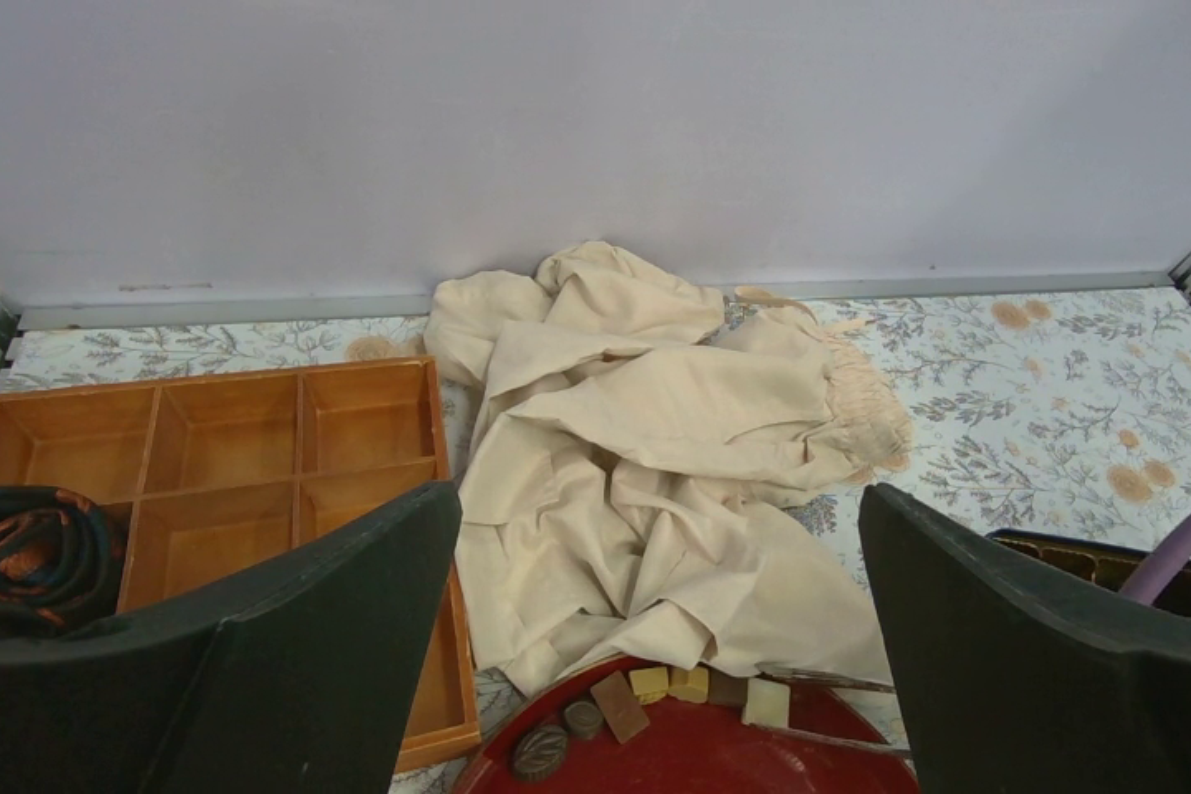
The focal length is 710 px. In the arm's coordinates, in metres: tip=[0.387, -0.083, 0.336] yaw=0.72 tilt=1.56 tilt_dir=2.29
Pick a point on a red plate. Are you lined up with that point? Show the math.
Red plate: pixel (698, 751)
Where the gripper would land if it went straight down: below the picture
Gap right in the picture ≈ 0.076 m
Gap up in the picture ≈ 0.028 m
Picture right, in the arm's axes = (cos(yaw), sin(yaw)) = (cos(0.72), sin(0.72)) = (0.752, 0.659)
Picture up, in the arm's axes = (-sin(yaw), cos(yaw)) = (-0.659, 0.752)
Move = gap right × picture right + gap up × picture up = 0.076 × (0.752, 0.659) + 0.028 × (-0.659, 0.752) = (0.039, 0.071) m
Target = tip + move = (0.387, -0.083) + (0.039, 0.071) = (0.426, -0.012) m
Distance to move = √(0.039² + 0.071²) = 0.081 m
Lined up (within 0.02 m)? 0.081 ≥ 0.02, so no
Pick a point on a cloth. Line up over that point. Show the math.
Cloth: pixel (654, 437)
Where the gripper would land if it went straight down: below the picture
Gap right in the picture ≈ 0.037 m
Gap up in the picture ≈ 0.211 m
Picture right, in the arm's axes = (cos(yaw), sin(yaw)) = (cos(0.72), sin(0.72)) = (0.752, 0.659)
Picture up, in the arm's axes = (-sin(yaw), cos(yaw)) = (-0.659, 0.752)
Move = gap right × picture right + gap up × picture up = 0.037 × (0.752, 0.659) + 0.211 × (-0.659, 0.752) = (-0.111, 0.183) m
Target = tip + move = (0.387, -0.083) + (-0.111, 0.183) = (0.276, 0.100) m
Distance to move = √((-0.111)² + 0.183²) = 0.214 m
Lined up to begin with (within 0.02 m)? 0.214 ≥ 0.02, so no
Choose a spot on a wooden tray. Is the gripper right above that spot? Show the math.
Wooden tray: pixel (235, 463)
Where the gripper would land if it went straight down: below the picture
Gap right in the picture ≈ -0.240 m
Gap up in the picture ≈ 0.190 m
Picture right, in the arm's axes = (cos(yaw), sin(yaw)) = (cos(0.72), sin(0.72)) = (0.752, 0.659)
Picture up, in the arm's axes = (-sin(yaw), cos(yaw)) = (-0.659, 0.752)
Move = gap right × picture right + gap up × picture up = -0.240 × (0.752, 0.659) + 0.190 × (-0.659, 0.752) = (-0.306, -0.015) m
Target = tip + move = (0.387, -0.083) + (-0.306, -0.015) = (0.081, -0.098) m
Distance to move = √((-0.306)² + (-0.015)²) = 0.306 m
Lined up (within 0.02 m)? 0.306 ≥ 0.02, so no
